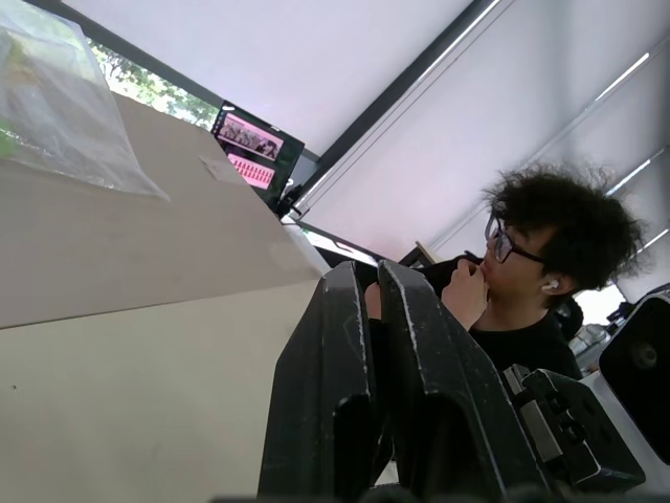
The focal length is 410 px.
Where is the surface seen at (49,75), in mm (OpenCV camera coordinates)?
(-299, -182, 432)

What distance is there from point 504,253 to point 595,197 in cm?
17.1

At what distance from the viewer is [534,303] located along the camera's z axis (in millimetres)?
755

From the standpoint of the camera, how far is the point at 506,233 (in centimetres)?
72.9

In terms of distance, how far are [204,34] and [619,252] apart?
2.996 feet

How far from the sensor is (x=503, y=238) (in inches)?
28.93

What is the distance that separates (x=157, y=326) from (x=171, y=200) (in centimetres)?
21.8

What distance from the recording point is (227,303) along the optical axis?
44.6cm

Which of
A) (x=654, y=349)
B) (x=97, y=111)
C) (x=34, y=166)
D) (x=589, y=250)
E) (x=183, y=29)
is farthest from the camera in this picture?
(x=183, y=29)

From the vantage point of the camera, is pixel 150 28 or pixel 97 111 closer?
pixel 97 111

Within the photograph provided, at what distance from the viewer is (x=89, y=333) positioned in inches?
11.39

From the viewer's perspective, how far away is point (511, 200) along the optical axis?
2.366 feet

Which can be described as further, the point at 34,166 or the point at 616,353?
the point at 34,166

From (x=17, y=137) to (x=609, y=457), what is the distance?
1.494 feet

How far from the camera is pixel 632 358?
0.471 feet

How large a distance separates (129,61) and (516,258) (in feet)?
2.711

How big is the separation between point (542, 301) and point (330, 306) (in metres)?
0.786

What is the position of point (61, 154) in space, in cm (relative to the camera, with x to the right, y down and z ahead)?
(-25.7, -8.9, 38.7)

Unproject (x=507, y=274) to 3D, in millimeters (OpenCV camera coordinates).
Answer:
(315, 46, 739)

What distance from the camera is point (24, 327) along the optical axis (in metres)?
0.258

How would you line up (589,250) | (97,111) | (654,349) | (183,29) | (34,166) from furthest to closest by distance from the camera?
(183,29) → (589,250) → (97,111) → (34,166) → (654,349)

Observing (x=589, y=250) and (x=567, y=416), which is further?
(x=589, y=250)

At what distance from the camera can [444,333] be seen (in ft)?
0.221
